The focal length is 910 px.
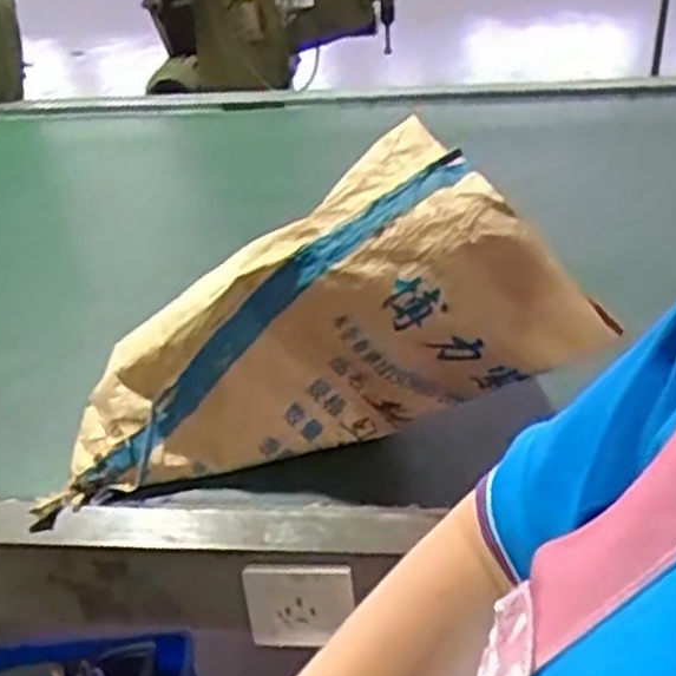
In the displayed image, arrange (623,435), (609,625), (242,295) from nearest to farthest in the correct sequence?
(609,625)
(623,435)
(242,295)

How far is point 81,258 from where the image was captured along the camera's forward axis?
1.466 meters

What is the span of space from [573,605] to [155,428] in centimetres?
62.8

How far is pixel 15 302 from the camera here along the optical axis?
1.316 meters

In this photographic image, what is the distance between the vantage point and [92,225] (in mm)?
1513

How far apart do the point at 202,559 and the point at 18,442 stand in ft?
1.191

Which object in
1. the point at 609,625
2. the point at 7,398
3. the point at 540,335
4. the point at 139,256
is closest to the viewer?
the point at 609,625

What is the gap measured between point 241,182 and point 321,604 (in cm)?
108.0

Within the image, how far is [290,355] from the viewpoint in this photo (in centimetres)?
81.2

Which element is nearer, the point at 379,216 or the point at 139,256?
the point at 379,216

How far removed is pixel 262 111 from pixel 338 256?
3.344 feet

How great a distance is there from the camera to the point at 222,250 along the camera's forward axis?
66.85 inches

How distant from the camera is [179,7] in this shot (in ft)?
8.566

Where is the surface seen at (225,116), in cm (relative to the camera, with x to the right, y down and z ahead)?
(-21.0, -41.6, 170.0)

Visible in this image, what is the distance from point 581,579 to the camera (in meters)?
0.242

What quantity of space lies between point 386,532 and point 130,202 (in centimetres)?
101.4

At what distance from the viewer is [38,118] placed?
1937mm

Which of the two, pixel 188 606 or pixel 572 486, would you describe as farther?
pixel 188 606

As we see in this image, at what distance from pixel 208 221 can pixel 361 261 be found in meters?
0.928

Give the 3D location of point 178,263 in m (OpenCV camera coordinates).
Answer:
(-0.287, -0.134, 1.628)

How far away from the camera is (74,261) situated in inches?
57.28

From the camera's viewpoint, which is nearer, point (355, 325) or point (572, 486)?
point (572, 486)

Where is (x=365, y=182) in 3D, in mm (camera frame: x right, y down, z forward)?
(25, -145, 849)
